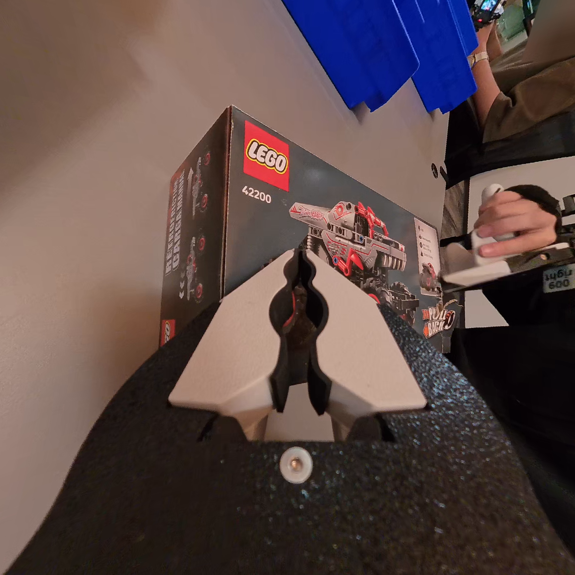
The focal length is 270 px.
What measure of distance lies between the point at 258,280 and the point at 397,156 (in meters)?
0.472

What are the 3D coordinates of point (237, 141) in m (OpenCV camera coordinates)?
(-0.024, -0.073, 0.133)

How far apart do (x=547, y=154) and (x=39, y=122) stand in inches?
55.39

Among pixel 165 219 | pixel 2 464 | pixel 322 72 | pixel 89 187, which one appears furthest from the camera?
pixel 322 72

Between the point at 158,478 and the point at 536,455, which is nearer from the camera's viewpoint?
the point at 158,478

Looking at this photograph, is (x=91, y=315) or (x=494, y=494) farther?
(x=91, y=315)

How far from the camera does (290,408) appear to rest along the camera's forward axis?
25.0 centimetres

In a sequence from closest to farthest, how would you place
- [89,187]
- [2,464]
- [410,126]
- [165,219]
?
[2,464] → [89,187] → [165,219] → [410,126]

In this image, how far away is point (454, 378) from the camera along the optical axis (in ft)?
0.228

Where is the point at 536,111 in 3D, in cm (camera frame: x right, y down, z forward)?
(79.0, -55.5, 79.8)

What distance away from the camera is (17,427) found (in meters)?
0.140

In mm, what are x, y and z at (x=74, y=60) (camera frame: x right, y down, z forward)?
(-133, -143, 171)

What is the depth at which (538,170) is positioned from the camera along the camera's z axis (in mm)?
2748

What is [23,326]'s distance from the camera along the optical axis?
14.5 centimetres

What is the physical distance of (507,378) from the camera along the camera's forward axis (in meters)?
0.421

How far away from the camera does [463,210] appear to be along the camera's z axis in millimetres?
3312

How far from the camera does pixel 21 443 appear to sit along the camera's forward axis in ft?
0.461

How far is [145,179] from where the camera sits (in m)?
0.191

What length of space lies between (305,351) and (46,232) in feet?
0.523

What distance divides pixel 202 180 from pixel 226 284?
0.218ft

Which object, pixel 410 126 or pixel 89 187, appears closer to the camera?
pixel 89 187

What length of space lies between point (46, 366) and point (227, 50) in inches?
11.46

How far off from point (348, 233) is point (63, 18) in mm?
225
